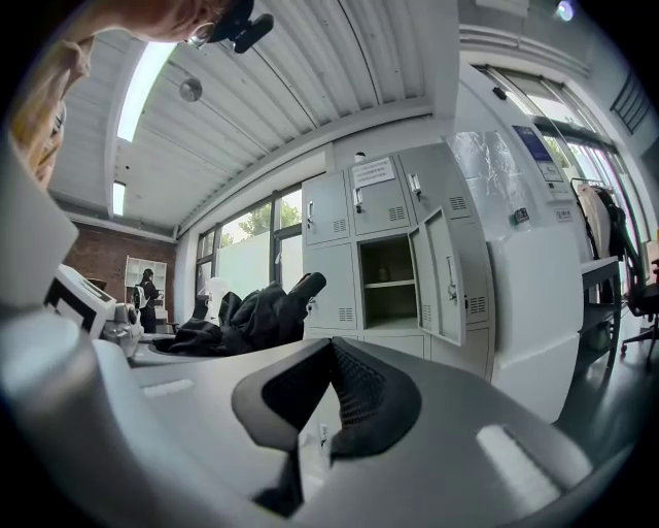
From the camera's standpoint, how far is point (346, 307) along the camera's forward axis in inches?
27.74

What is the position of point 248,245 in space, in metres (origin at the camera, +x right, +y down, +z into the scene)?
(-1.299, -0.246, 2.277)

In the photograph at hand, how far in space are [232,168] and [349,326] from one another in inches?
102.46

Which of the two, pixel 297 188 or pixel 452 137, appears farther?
pixel 297 188

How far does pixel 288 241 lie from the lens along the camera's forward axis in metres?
1.866

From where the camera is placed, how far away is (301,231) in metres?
1.787

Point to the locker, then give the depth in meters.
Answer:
(388, 276), 0.968 meters

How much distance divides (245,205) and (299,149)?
1.418 m

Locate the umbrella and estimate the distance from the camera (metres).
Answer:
(257,314), 0.152 metres

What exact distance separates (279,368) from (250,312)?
11.1cm

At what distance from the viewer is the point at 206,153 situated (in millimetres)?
1481

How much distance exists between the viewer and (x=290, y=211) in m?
1.987

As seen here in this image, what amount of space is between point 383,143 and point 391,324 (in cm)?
149.2

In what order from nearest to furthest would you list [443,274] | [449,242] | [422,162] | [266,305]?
[266,305] < [449,242] < [443,274] < [422,162]

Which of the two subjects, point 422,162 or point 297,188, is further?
point 297,188

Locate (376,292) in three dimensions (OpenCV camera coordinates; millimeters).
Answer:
(309, 210, 1023)

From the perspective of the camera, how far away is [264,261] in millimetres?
2068

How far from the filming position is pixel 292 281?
1.748 m

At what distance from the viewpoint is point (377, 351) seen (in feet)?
0.279
